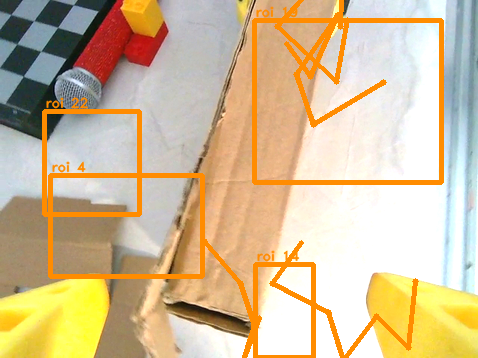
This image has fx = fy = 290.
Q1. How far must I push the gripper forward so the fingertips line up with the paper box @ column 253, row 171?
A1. The paper box @ column 253, row 171: 7.5 centimeters.

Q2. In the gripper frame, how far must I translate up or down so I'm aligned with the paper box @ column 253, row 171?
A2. Estimate: 0.8 centimeters up.

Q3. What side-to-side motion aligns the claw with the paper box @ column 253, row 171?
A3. I'd say 0.9 centimeters to the right.

